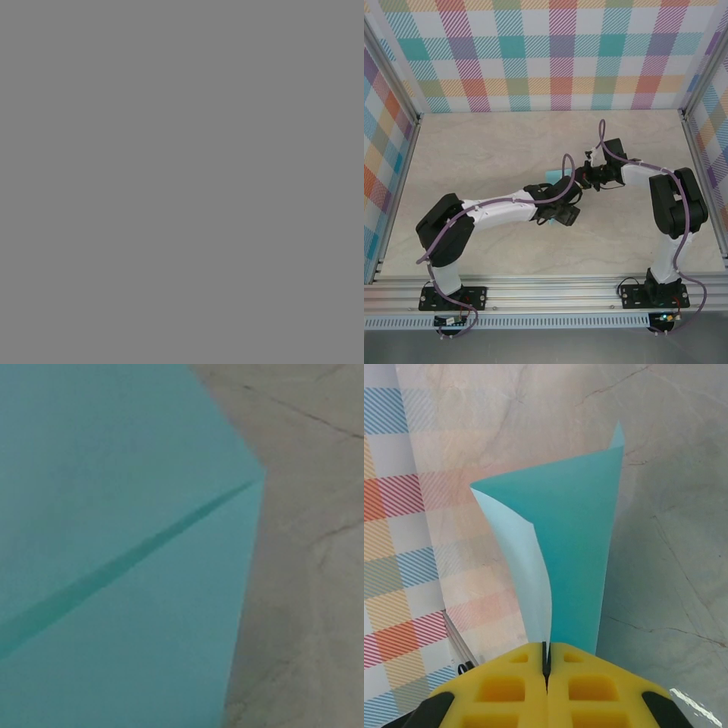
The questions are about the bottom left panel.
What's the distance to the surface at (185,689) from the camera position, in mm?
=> 149 millimetres
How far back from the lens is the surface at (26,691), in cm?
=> 15.2 centimetres
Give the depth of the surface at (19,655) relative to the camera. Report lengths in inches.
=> 6.0 inches
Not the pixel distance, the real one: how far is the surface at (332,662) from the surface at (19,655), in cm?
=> 7.2 centimetres
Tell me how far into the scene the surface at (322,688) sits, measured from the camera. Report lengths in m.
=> 0.147 metres
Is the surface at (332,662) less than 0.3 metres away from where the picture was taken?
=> yes
